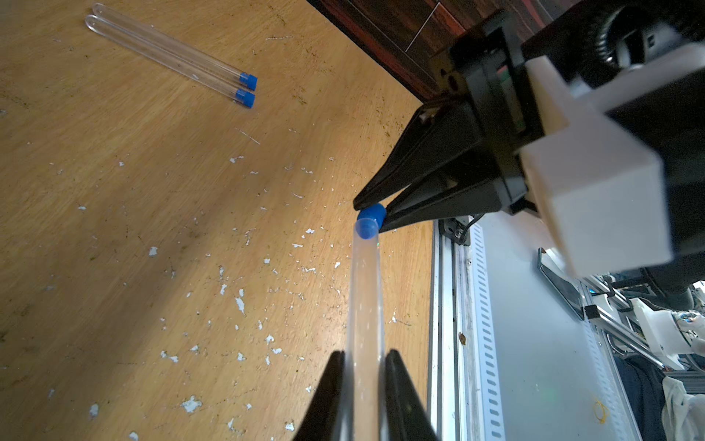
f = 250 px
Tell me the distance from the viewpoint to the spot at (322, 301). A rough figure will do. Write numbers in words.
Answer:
Eleven inches.
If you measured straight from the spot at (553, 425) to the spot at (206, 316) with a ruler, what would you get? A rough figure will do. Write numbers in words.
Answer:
Twenty-one inches.
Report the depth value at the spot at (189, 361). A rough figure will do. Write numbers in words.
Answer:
Eight inches.
